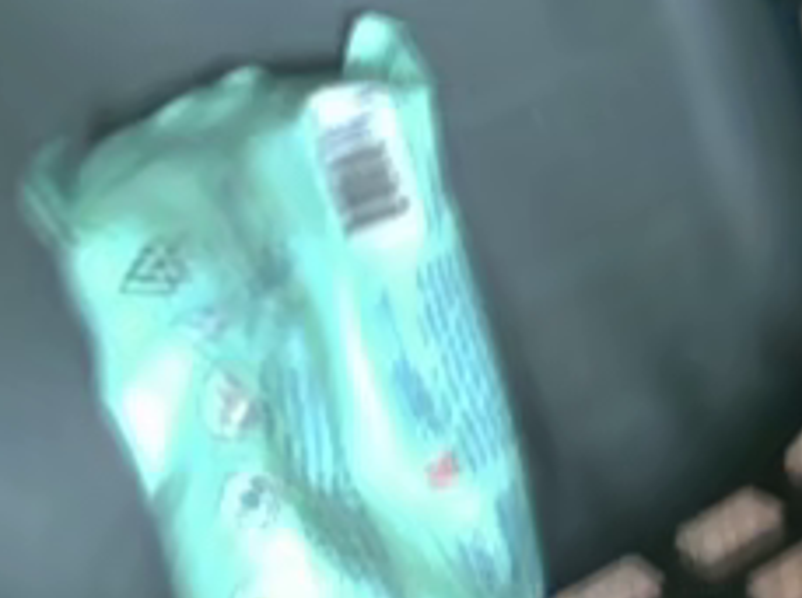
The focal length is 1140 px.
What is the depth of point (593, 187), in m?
0.241
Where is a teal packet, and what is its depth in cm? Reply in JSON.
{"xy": [246, 225], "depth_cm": 20.5}
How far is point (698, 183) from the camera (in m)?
0.248
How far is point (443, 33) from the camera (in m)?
0.226
